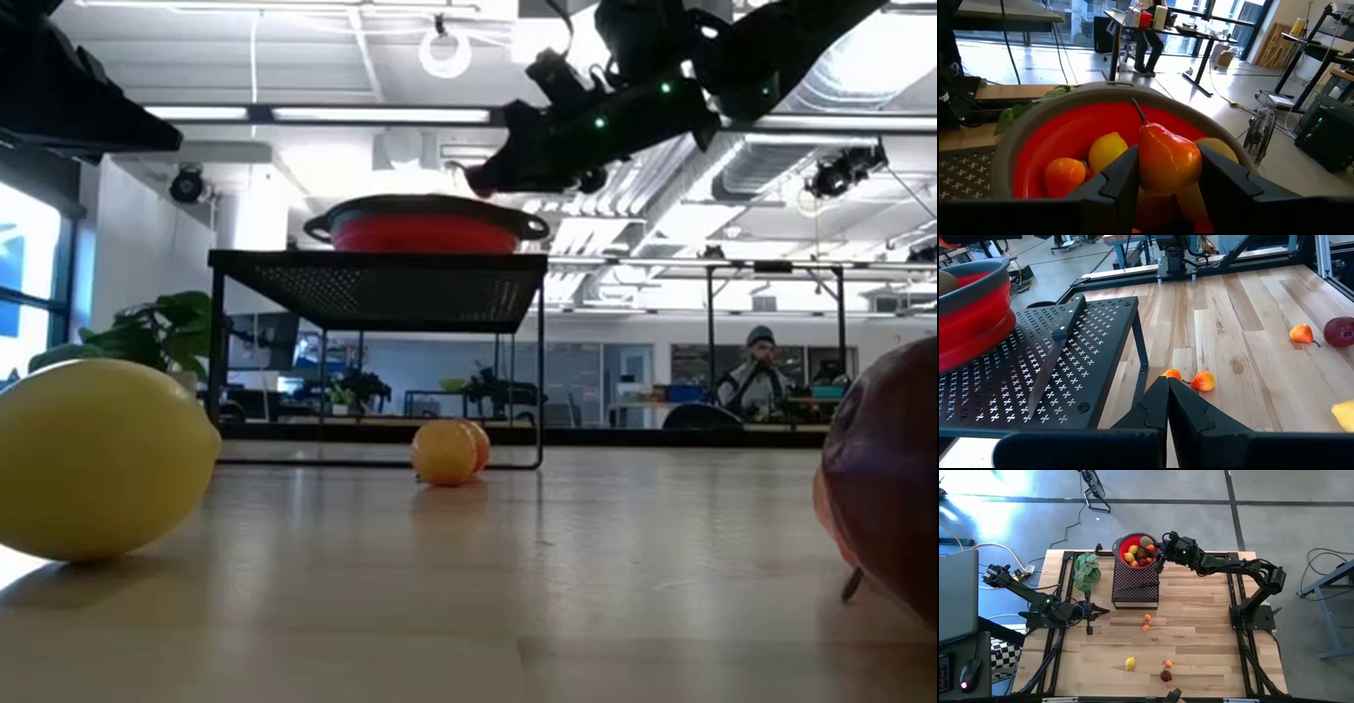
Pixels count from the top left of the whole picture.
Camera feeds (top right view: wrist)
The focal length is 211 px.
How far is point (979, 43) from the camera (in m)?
2.798
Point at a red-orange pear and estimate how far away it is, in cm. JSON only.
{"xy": [1165, 158], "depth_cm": 8.9}
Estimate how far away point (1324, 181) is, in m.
1.888
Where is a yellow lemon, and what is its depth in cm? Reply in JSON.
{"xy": [1109, 150], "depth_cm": 21.7}
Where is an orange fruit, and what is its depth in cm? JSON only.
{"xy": [1065, 176], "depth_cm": 17.0}
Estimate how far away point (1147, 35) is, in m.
2.879
